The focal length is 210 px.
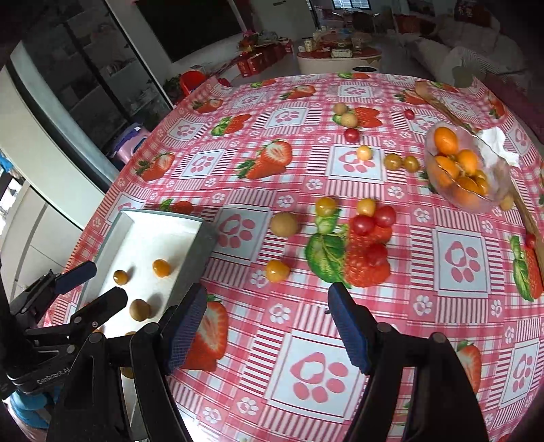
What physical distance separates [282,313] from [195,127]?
45.9 cm

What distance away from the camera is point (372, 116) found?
279 mm

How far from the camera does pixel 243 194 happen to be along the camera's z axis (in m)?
0.26

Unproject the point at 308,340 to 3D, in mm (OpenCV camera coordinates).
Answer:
(35, 90, 156)

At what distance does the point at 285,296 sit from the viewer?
0.18m

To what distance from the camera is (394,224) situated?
0.595 feet

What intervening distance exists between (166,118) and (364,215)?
46.6 cm

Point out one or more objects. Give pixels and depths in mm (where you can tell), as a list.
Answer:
- brown fruit (285, 224): 197 mm
- orange tomato (277, 270): 182 mm
- wooden stick (524, 207)

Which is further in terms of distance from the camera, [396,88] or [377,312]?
[396,88]

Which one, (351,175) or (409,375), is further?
(351,175)

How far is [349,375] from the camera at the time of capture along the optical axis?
0.13m

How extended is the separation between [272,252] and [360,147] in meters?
0.17

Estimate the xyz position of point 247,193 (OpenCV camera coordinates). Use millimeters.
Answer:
(-24, -49, 261)

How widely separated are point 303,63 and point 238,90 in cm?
129.0

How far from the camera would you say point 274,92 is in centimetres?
42.3

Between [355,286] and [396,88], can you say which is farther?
[396,88]

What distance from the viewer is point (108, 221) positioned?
316 millimetres

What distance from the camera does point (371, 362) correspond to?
60mm
